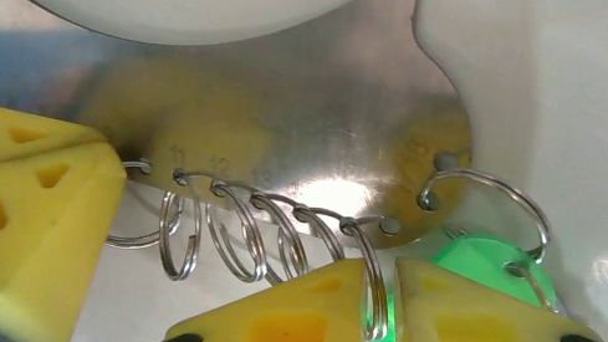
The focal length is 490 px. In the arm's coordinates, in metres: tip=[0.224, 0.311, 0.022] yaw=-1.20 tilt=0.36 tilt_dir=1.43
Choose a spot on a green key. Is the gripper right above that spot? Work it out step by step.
Green key: at (478, 260)
Where the gripper would land: (393, 261)
Offset right in the picture ≈ 0.018 m
Offset up in the picture ≈ 0.007 m
Picture right, in the arm's axes = (cos(yaw), sin(yaw)) = (cos(-1.20), sin(-1.20)) = (0.362, -0.932)
Picture up, in the arm's axes = (-sin(yaw), cos(yaw)) = (0.932, 0.362)
Move = offset right × picture right + offset up × picture up = 0.018 × (0.362, -0.932) + 0.007 × (0.932, 0.362) = (0.013, -0.014) m
Target = tip + move = (0.224, 0.311) + (0.013, -0.014) = (0.237, 0.297) m
Length of the move = √(0.013² + (-0.014)²) = 0.019 m
Lined up (within 0.02 m)? 0.019 < 0.02, so yes
